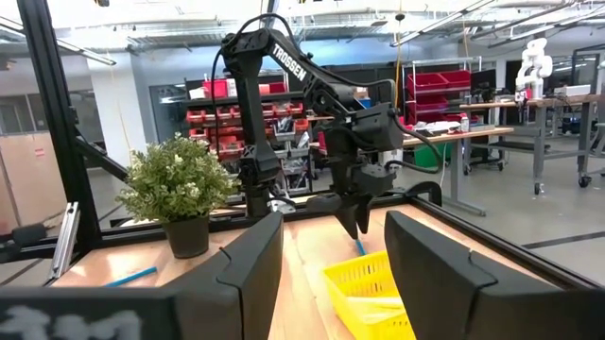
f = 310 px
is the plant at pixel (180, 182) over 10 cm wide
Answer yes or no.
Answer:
yes
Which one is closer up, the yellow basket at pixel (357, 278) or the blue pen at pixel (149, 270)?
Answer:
the yellow basket
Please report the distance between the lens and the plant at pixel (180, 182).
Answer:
approximately 50.5 cm
